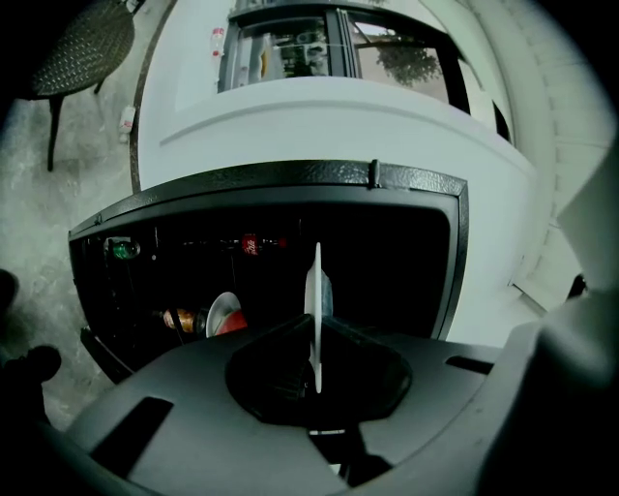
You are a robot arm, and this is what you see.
> I'm trying to figure out if the spot at pixel (344, 183) or the spot at pixel (322, 139) is closer to the camera. Which? Use a full sentence.
Looking at the spot at pixel (344, 183) and the spot at pixel (322, 139), what sits nearer the lens is the spot at pixel (344, 183).
> Could you check if the spot at pixel (310, 132) is closer to the camera than 18 cm? Return a boolean.
False
> Estimate how far from the lens the spot at pixel (339, 170) is. Measure in centimetres. Use a full sentence.
The z-distance from the camera to the spot at pixel (339, 170) is 9.9 cm.
